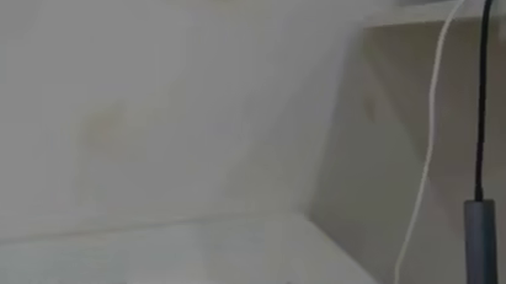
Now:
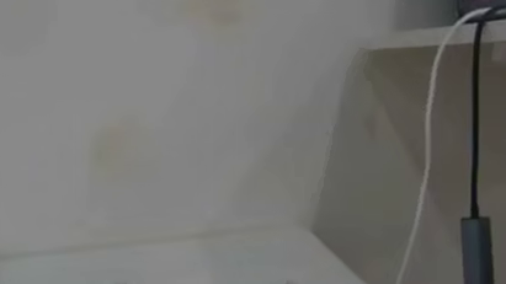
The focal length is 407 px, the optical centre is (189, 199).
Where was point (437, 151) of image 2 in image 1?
[439, 134]
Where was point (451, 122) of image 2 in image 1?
[453, 103]
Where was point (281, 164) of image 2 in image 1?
[277, 147]
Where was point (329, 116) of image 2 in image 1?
[327, 97]
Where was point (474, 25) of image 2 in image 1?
out of view
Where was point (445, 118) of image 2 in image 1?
[447, 99]
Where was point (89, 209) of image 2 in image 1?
[79, 194]
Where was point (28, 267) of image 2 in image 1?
[17, 253]
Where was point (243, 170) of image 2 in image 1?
[238, 153]
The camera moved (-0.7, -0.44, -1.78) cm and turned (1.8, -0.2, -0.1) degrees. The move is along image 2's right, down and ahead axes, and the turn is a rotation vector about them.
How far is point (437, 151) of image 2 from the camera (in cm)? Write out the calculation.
Same point in image 1: (439, 134)
Lens distortion: small
Corrected for the turn = (439, 134) rotated by (-1.8, 0.2, 0.1) degrees = (440, 147)
Disparity in y = 147 - 151 = -4 px, too small to triangulate
Estimated depth ≈ 60.3 cm
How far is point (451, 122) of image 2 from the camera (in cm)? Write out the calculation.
Same point in image 1: (453, 103)
Lens distortion: small
Corrected for the turn = (453, 103) rotated by (-1.8, 0.2, 0.1) degrees = (453, 117)
Disparity in y = 117 - 122 = -5 px, too small to triangulate
Estimated depth ≈ 58.8 cm
